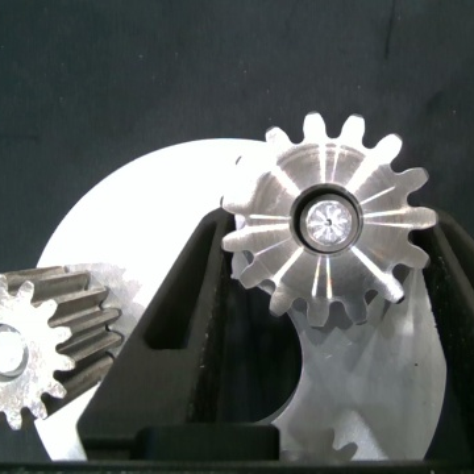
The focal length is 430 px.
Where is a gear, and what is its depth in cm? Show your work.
Position in the image: (328, 216)
Opposite edges: (274, 284), (401, 139)
Size in the image = √((401 - 274)² + (284 - 139)²) = 193 px
True size ≈ 4.3 cm
Depth = focal length × true size / size in the image = 430 × 4.3 / 193 = 9.6 cm
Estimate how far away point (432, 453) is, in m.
0.135
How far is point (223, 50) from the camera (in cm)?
14.0
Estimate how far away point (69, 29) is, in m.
0.146
